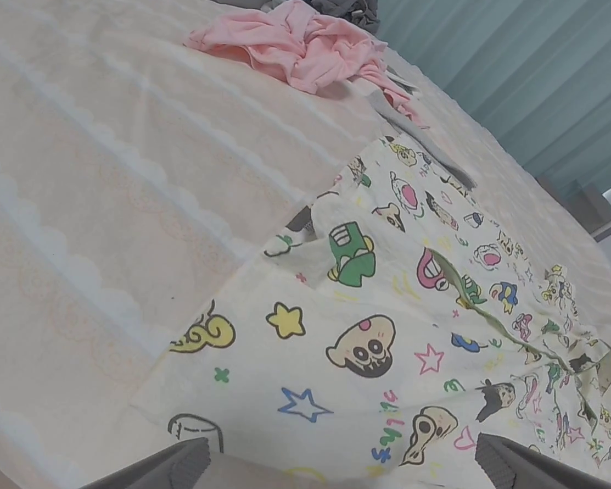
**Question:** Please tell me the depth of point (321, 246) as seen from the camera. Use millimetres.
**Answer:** 167 mm

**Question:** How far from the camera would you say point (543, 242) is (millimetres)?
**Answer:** 578 mm

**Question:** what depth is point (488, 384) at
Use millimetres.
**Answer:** 185 mm

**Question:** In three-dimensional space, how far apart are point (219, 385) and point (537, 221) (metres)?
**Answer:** 0.898 m

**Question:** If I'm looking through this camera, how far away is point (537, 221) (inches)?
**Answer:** 26.2 in

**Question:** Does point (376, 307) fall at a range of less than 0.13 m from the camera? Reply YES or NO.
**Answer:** NO

